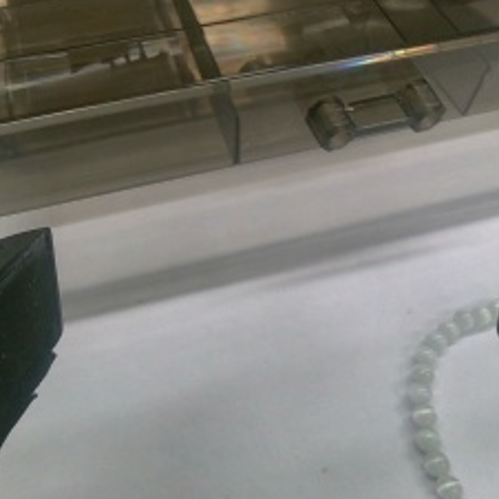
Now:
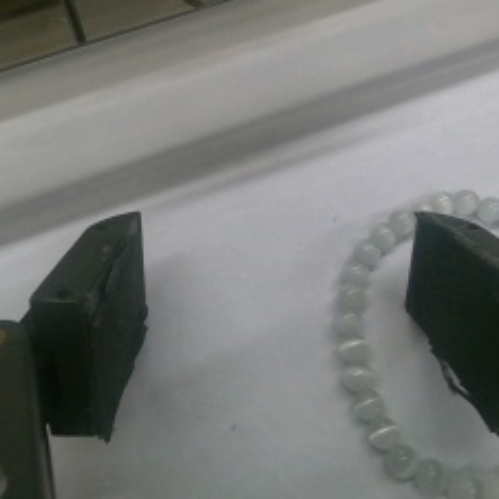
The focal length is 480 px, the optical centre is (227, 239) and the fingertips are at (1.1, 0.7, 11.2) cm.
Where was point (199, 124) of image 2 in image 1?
[301, 225]
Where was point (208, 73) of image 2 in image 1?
[310, 186]
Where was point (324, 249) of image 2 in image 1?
[399, 335]
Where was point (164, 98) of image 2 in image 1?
[274, 202]
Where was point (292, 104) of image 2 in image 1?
[376, 217]
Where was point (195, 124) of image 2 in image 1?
[298, 225]
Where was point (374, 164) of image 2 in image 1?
[442, 271]
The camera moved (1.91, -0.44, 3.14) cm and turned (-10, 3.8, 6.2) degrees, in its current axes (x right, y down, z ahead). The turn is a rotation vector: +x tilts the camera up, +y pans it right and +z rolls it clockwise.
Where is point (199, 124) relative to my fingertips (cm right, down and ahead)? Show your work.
Match in image 1: (301, 225)
Lens distortion: small
Without the rotation = (301, 225) rotated by (10, -3.8, -6.2) degrees = (263, 134)
Disparity in x = 263 - 199 = 64 px
Pixels from centre = 263 - 227 = 36 px
Depth = (focal length * move right - pixels from centre * move ahead) / disparity = (480 * 1.91 - 36 * 3.14) / 64 = (916.8 - 113.04) / 64 = 803.76 / 64 = 12.6 cm
Right of the camera = (x - centre x) * depth / focal length = (199 - 227) * 12.6 / 480 = -0.7 cm
Down from the camera = (y - centre y) * depth / focal length = (124 - 239) * 12.6 / 480 = -3.0 cm
From the fingertips = (right, down, depth) - fingertips = (-0.7, -3.0, 12.6) - (1.1, 0.7, 11.2) = (-1.8, -3.7, 1.4) cm
Between the fingers? no
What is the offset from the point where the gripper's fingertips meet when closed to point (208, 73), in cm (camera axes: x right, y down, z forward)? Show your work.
Match in image 1: (310, 186)
Lens distortion: small
Without the rotation = (310, 186) rotated by (10, -3.8, -6.2) degrees = (269, 92)
Disparity in x = 269 - 208 = 61 px
Pixels from centre = 269 - 227 = 42 px
Depth = (focal length * move right - pixels from centre * move ahead) / disparity = (480 * 1.91 - 42 * 3.14) / 61 = (916.8 - 131.88) / 61 = 784.92 / 61 = 12.9 cm
Right of the camera = (x - centre x) * depth / focal length = (208 - 227) * 12.9 / 480 = -0.5 cm
Down from the camera = (y - centre y) * depth / focal length = (73 - 239) * 12.9 / 480 = -4.5 cm
From the fingertips = (right, down, depth) - fingertips = (-0.5, -4.5, 12.9) - (1.1, 0.7, 11.2) = (-1.6, -5.2, 1.7) cm
Between the fingers? no
